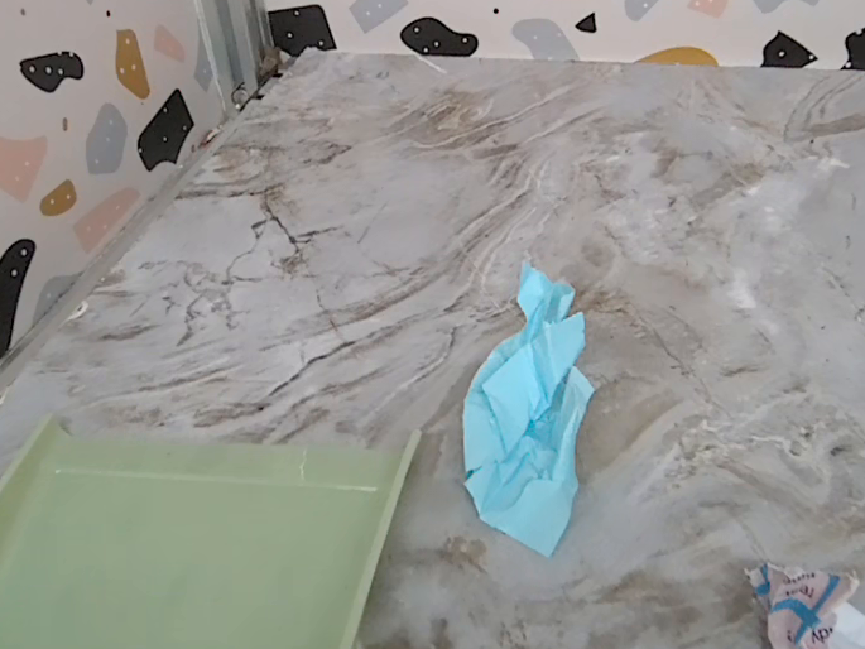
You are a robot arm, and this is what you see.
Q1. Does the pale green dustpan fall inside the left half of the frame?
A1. Yes

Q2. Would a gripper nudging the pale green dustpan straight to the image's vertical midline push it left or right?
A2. Right

